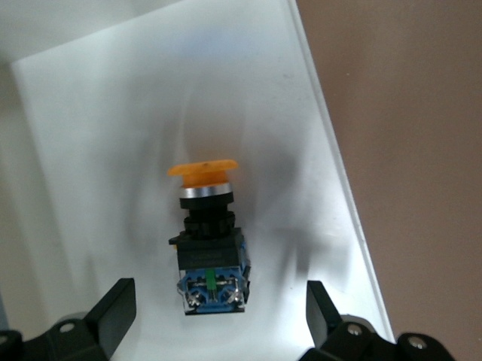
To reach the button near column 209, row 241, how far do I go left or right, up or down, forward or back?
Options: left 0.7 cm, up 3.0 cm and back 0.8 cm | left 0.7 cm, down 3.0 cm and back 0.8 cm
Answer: left 0.7 cm, up 3.0 cm and back 0.8 cm
